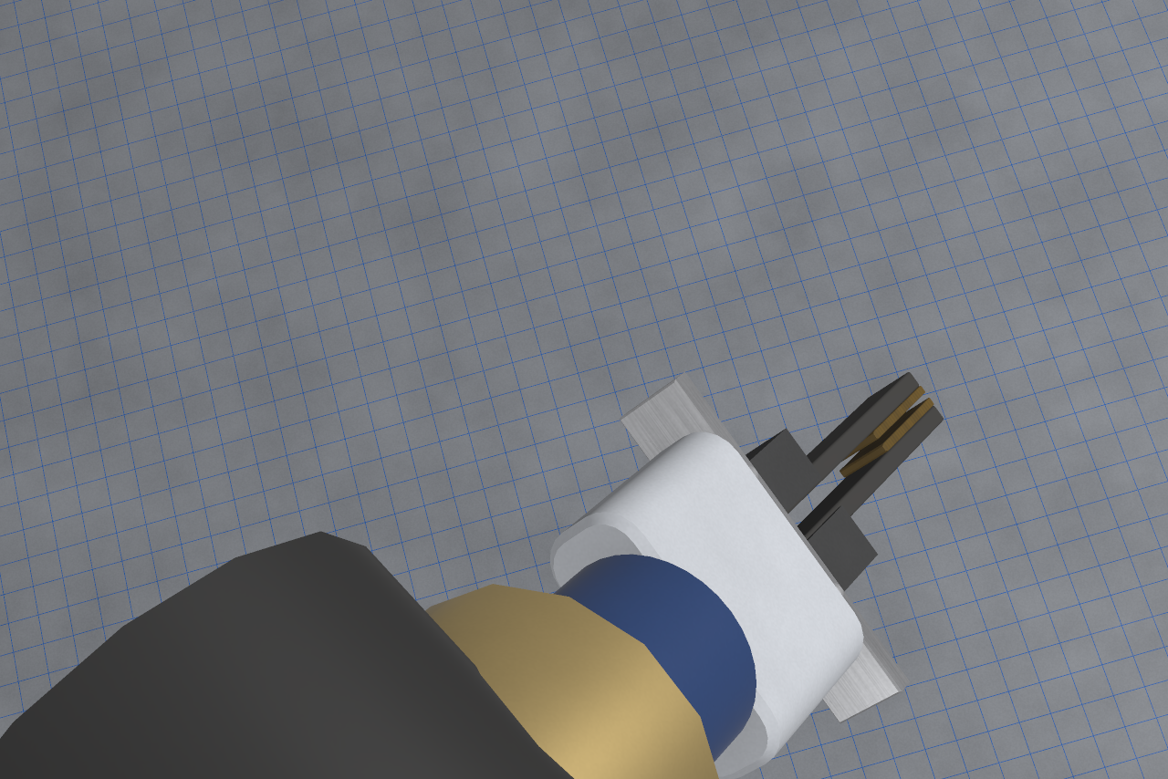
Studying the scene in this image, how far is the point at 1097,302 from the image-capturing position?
960 millimetres

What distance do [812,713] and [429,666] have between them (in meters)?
0.57

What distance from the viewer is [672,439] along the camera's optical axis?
496 mm

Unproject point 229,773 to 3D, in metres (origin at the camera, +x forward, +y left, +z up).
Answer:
(0.323, 0.055, -0.059)

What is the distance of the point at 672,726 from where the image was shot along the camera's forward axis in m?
0.39

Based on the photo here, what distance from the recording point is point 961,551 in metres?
0.93

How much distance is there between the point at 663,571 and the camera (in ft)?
1.43

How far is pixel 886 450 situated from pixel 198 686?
10.06 inches

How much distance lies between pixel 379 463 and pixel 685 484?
510 mm

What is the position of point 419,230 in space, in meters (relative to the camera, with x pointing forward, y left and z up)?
(1.003, 0.079, 0.076)

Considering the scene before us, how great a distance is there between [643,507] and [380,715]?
13.0cm

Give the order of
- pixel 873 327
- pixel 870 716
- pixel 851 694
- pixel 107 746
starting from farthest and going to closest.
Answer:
1. pixel 873 327
2. pixel 870 716
3. pixel 851 694
4. pixel 107 746

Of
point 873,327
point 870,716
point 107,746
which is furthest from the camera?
point 873,327

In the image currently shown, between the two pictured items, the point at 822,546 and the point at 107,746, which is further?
the point at 822,546

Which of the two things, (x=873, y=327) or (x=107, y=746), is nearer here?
(x=107, y=746)

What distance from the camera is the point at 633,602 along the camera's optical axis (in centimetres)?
42.5

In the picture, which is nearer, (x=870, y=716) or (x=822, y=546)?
(x=822, y=546)

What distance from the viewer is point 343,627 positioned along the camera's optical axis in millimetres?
347

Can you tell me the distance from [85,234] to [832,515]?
23.73 inches

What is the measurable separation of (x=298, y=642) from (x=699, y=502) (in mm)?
147

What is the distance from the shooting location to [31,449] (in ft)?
3.21

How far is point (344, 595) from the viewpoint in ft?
1.16

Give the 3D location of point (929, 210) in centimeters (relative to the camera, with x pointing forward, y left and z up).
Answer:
(98.4, -16.3, 8.5)
